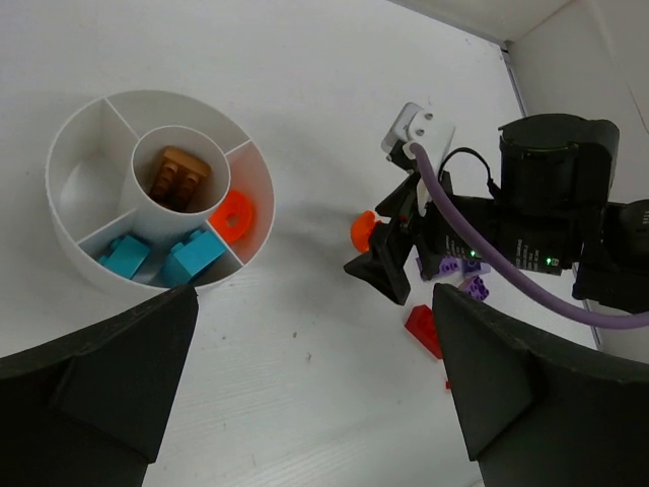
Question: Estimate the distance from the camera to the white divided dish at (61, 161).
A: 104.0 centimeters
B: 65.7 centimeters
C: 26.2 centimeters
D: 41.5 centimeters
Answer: C

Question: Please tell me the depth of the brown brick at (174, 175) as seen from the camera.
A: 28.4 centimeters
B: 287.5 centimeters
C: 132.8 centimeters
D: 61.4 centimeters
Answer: A

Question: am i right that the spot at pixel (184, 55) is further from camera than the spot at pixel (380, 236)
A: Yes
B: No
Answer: A

